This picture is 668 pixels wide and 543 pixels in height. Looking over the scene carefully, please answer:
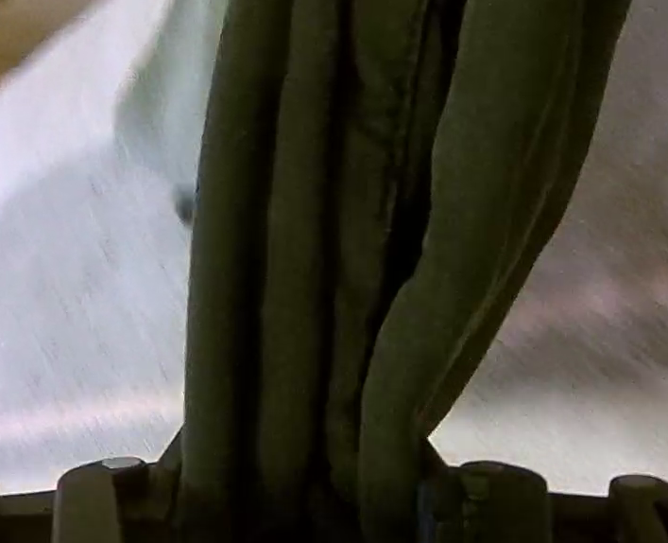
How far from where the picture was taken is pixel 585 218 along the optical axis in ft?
1.360

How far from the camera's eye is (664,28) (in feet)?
1.340

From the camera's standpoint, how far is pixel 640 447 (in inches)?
14.40

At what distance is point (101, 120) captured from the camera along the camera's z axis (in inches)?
30.52

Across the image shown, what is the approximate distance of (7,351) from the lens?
0.817 meters

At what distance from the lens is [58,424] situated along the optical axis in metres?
0.716

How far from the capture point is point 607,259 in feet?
1.316

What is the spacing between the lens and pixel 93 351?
69.9cm

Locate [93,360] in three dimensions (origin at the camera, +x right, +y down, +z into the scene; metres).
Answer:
(-0.250, 0.092, 0.696)

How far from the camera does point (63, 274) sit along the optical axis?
0.764 meters
